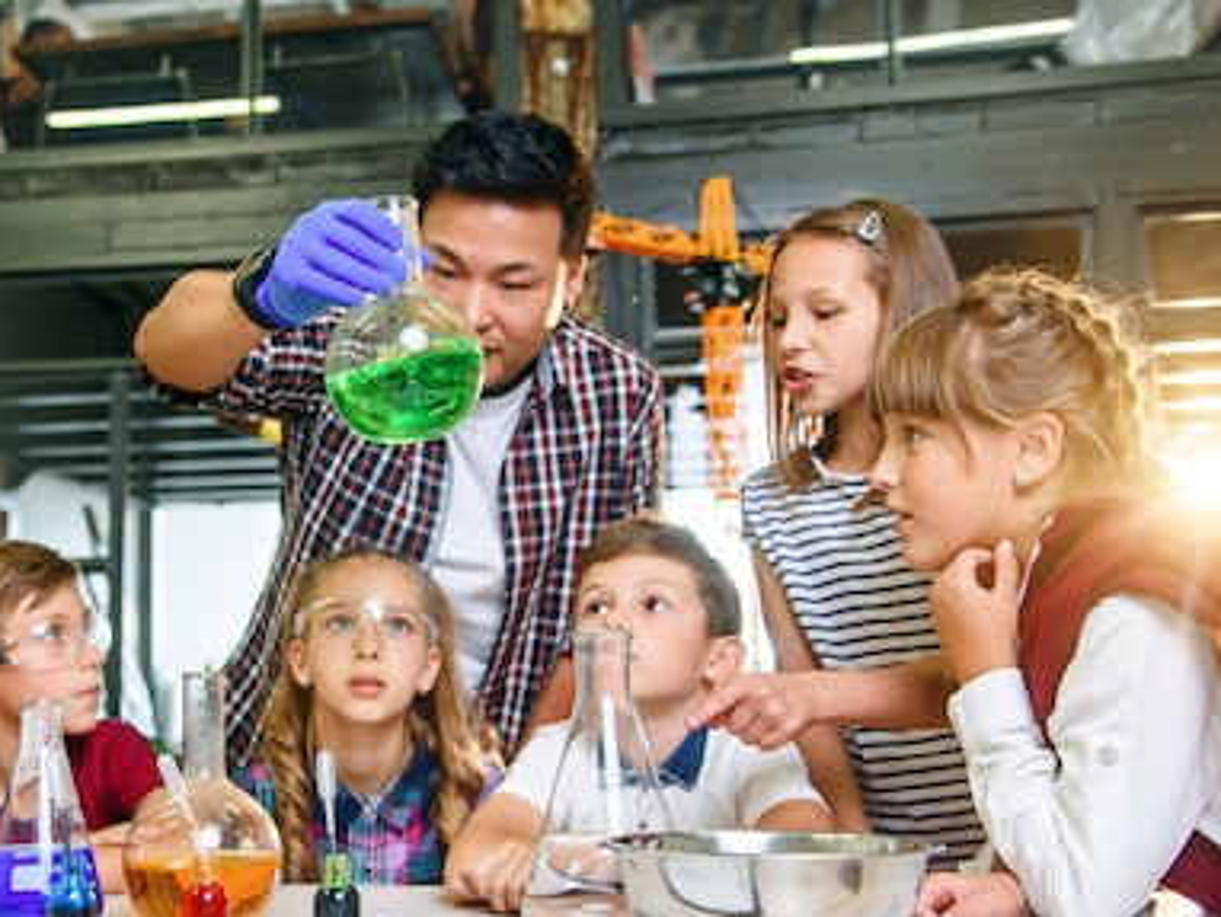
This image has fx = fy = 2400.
What's the distance to the stainless steel bowl from the camera position?
A. 1.35 m B. 0.82 m C. 2.25 m

A.

